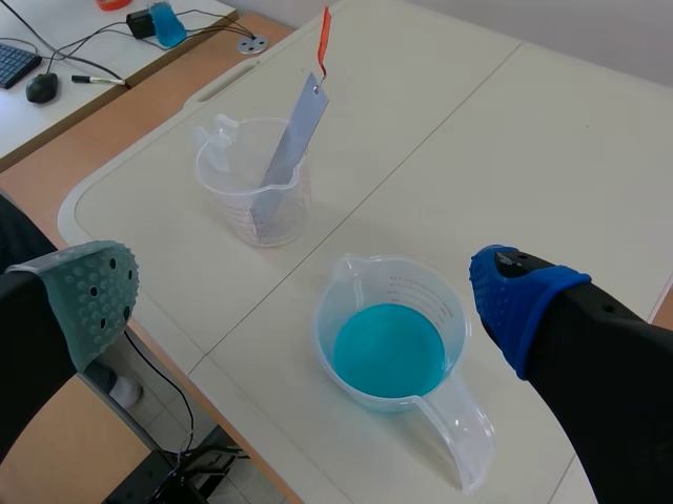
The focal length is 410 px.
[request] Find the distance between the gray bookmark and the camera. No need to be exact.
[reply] 319 mm
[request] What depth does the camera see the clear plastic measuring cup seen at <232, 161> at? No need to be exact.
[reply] 376 mm
